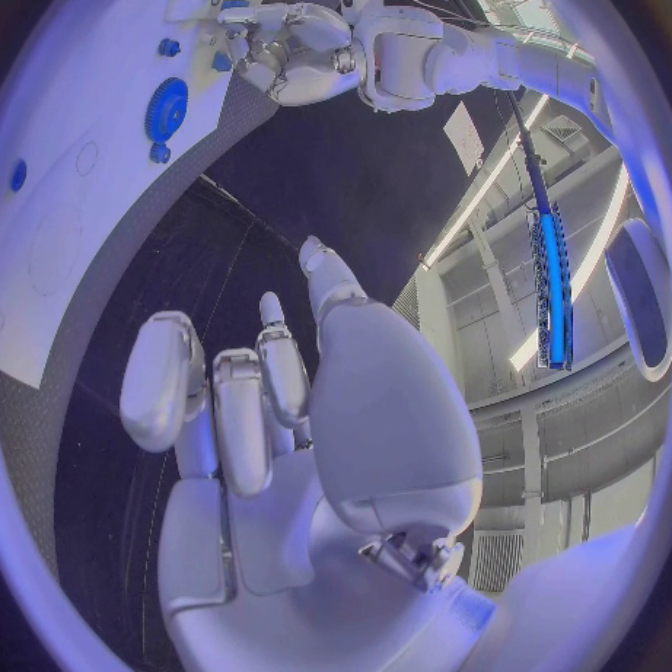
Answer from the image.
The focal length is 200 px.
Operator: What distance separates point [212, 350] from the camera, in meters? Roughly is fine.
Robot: 0.66 m
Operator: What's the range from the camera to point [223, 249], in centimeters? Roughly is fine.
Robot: 71 cm
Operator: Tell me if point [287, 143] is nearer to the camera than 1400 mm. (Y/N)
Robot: Y
